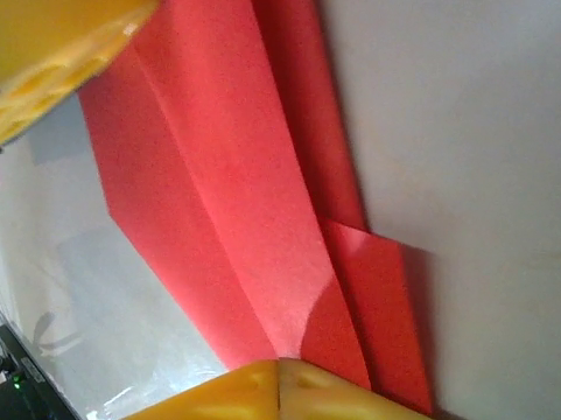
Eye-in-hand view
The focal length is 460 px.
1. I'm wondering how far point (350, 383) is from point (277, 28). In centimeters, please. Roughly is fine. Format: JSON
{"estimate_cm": 6}
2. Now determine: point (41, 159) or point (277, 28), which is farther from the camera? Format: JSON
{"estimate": "point (41, 159)"}
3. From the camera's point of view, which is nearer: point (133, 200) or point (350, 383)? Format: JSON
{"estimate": "point (350, 383)"}
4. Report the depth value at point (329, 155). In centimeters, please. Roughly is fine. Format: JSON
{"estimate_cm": 7}
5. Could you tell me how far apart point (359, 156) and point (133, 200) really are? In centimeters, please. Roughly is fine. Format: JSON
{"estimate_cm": 8}
